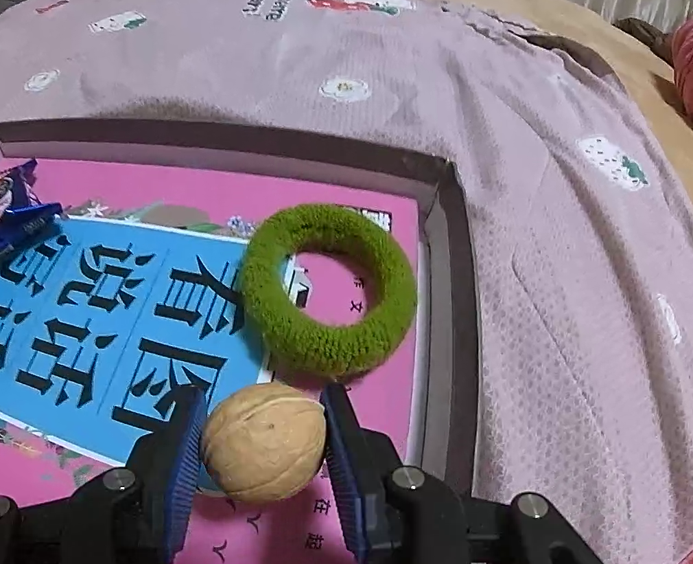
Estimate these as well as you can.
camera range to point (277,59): 31 cm.
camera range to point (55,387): 14 cm.
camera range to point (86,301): 16 cm.
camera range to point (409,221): 21 cm.
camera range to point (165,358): 16 cm.
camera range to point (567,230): 23 cm.
